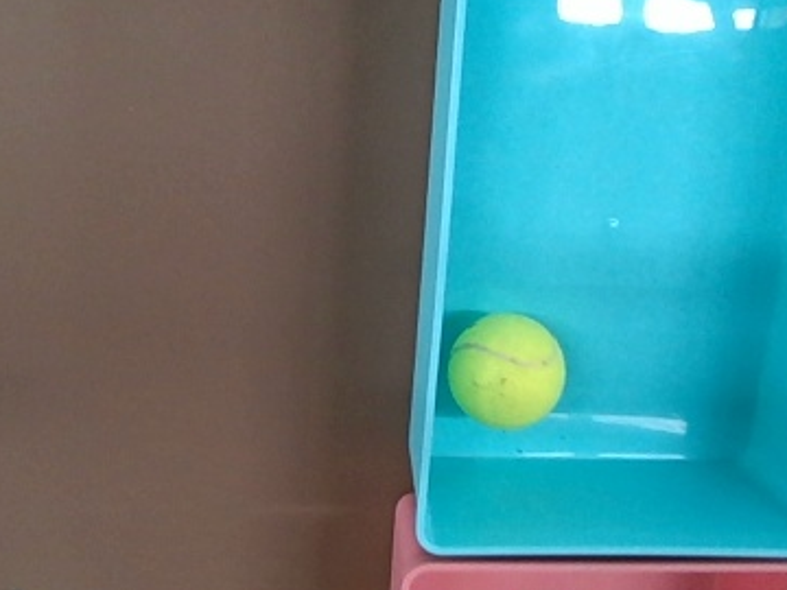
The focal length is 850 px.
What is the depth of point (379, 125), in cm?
47.2
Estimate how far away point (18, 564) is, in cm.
53.2
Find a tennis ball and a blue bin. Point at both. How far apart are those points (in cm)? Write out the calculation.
Tennis ball: at (508, 368), depth ≈ 45.6 cm
Blue bin: at (702, 90), depth ≈ 47.9 cm
Difference across the image ≈ 19.5 cm
Depth difference = 47.9 - 45.6 = 2.3 cm
Straight-line distance = √(difference across the image² + depth difference²) = √(19.5² + 2.3²) = 19.6 cm
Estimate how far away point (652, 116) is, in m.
0.482
